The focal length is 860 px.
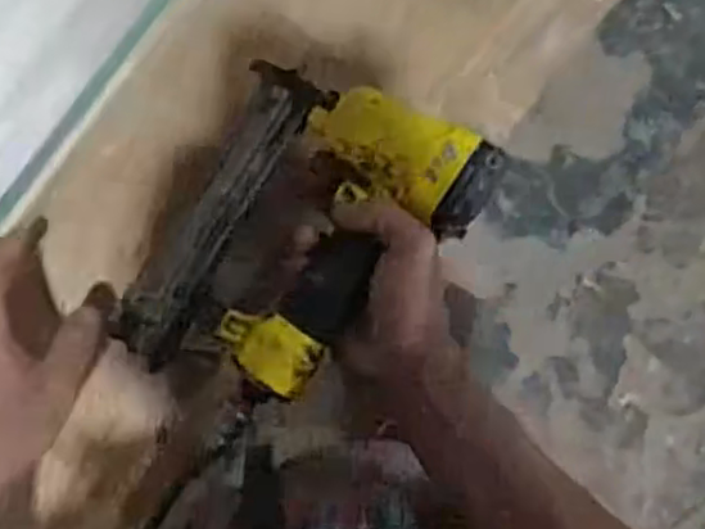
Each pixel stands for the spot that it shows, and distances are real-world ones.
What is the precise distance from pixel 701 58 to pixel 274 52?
43.25 inches

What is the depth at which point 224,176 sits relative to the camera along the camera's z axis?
553 millimetres

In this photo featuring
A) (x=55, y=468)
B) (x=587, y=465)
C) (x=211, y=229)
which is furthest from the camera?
(x=587, y=465)

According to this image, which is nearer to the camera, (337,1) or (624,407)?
(337,1)

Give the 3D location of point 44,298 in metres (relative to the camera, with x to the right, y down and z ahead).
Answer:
(-0.221, 0.024, 0.613)

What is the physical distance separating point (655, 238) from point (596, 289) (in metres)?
0.14

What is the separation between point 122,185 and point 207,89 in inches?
3.60

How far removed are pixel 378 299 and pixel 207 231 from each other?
0.12 metres

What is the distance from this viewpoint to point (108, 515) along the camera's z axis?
607mm

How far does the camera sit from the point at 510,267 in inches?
56.81

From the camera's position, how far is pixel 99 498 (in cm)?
61.0

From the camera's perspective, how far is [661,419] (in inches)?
56.35

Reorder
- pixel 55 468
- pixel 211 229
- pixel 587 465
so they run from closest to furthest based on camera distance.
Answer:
pixel 211 229
pixel 55 468
pixel 587 465

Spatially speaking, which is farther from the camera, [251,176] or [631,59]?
[631,59]

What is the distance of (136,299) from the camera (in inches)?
22.21

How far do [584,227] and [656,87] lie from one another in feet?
0.89

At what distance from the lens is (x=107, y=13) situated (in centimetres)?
61.4

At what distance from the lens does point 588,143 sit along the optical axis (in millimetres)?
1467

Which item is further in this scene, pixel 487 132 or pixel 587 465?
pixel 587 465

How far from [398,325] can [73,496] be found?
282mm

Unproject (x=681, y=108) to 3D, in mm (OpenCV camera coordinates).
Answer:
(562, -267, 1479)

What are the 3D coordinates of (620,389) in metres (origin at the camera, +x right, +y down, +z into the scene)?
(0.441, 0.206, 1.427)

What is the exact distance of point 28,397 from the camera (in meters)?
0.46
